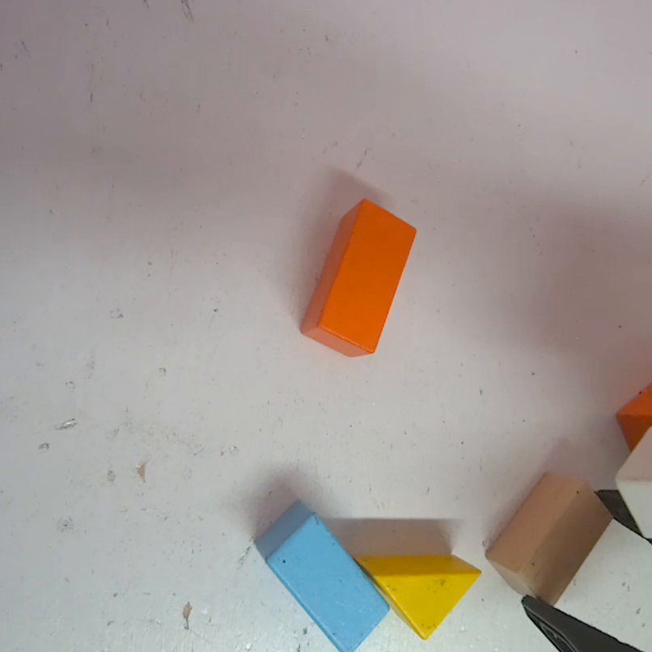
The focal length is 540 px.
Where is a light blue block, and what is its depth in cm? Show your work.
Position in the image: (314, 567)
Endpoints: (297, 600), (350, 556)
Span in pixels = √((350 - 297)² + (600 - 556)²) = 69 px
Real span ≈ 2.8 cm
Depth = focal length × real span / span in pixels = 540 × 2.8 / 69 = 21.9 cm
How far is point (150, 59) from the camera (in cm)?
23.9
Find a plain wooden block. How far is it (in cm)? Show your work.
Position in the image: (552, 534)
Endpoints: (513, 588), (587, 485)
Span in pixels = √((587 - 513)² + (588 - 485)²) = 127 px
Real span ≈ 6.3 cm
Depth = focal length × real span / span in pixels = 540 × 6.3 / 127 = 26.8 cm
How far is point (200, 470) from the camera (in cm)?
24.4
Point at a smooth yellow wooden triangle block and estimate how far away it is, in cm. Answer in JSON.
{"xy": [422, 584], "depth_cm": 24.9}
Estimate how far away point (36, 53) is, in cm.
22.4
